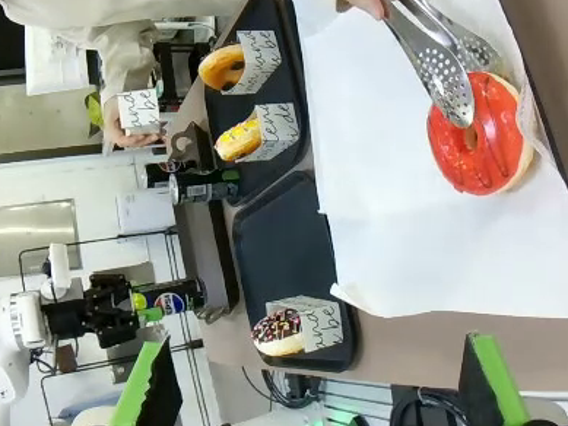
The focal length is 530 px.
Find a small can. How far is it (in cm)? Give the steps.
Pixel: (219, 184)
Edges: (169, 189), (238, 184)
Size in pixels = √((238 − 169)² + (189 − 184)²) = 69 px
Physical size ≈ 11.6 cm
Distance from the camera = focal length × physical size / size in pixels = 530 × 11.6 / 69 = 89.1 cm
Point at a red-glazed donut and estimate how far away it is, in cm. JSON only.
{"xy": [482, 158], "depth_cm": 37.2}
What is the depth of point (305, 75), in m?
0.595
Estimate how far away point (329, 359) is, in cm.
68.3
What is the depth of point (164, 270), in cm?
456.6
